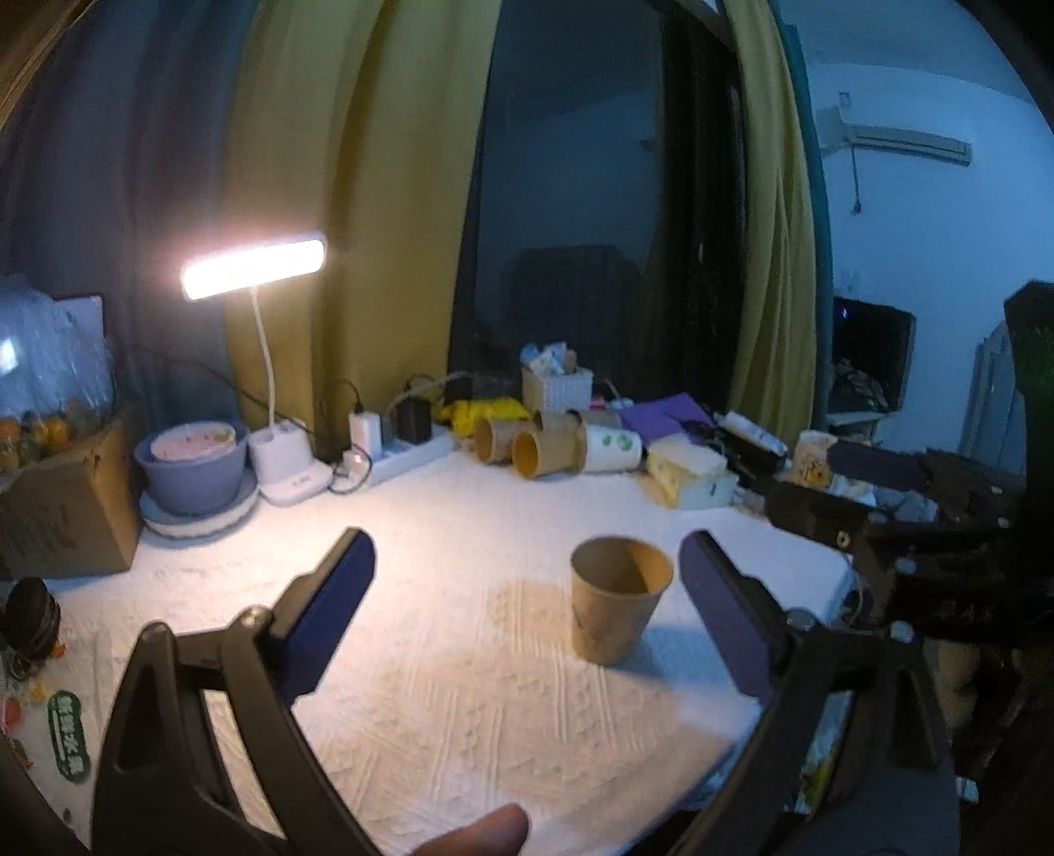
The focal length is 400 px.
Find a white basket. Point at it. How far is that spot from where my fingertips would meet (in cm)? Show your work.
Where the fingertips would meet: at (522, 533), depth ≈ 13.1 cm
White basket: at (561, 390), depth ≈ 66.5 cm
Forward = object depth - fingertip depth = 66.5 - 13.1 = 53.4 cm
Right of the fingertips ≈ 6.4 cm
Down from the fingertips ≈ -9.7 cm
Total distance = sqrt(forward^2 + right^2 + down^2) = sqrt(53.4^2 + 6.4^2 + (-9.7)^2) = 54.6 cm
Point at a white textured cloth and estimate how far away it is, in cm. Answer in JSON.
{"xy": [455, 702], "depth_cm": 22.6}
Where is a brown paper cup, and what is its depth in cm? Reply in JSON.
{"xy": [620, 577], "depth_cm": 29.6}
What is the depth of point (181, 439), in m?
0.389
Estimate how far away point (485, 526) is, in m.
0.445
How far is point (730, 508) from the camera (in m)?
0.482
